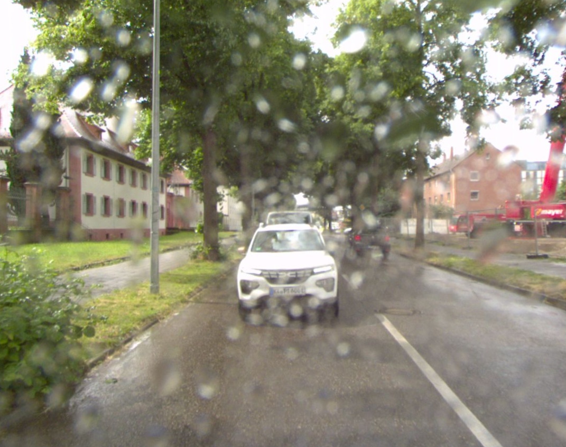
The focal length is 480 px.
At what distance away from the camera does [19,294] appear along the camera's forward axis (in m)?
4.72

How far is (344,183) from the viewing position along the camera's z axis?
4663 centimetres

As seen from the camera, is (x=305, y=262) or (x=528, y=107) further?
(x=528, y=107)

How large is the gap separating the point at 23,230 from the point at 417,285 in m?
23.5

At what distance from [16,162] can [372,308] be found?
27407 millimetres

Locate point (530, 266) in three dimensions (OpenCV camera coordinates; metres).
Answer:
(8.18, 1.41, 15.63)

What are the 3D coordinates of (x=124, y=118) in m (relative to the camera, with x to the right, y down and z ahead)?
(-5.62, -3.73, 17.39)

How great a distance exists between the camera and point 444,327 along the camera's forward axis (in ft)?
23.8

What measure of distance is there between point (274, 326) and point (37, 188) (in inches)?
1002

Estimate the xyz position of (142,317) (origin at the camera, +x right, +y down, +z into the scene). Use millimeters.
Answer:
(-2327, 1576, 8103)

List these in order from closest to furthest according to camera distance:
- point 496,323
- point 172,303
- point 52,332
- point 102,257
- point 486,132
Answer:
point 52,332 < point 496,323 < point 172,303 < point 102,257 < point 486,132

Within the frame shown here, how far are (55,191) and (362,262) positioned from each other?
21743 mm

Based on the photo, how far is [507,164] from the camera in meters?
67.0

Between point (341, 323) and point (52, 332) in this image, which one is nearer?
point (52, 332)

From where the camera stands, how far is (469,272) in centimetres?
1407

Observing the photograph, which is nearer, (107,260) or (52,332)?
(52,332)

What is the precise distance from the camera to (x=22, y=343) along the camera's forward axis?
4.11 m

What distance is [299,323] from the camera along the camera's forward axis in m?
7.59

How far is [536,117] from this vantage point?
10223 mm

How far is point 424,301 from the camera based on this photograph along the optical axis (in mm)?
9612

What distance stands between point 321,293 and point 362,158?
3098cm

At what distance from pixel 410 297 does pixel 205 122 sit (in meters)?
9.55

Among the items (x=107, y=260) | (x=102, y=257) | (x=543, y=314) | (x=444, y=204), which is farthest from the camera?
(x=444, y=204)
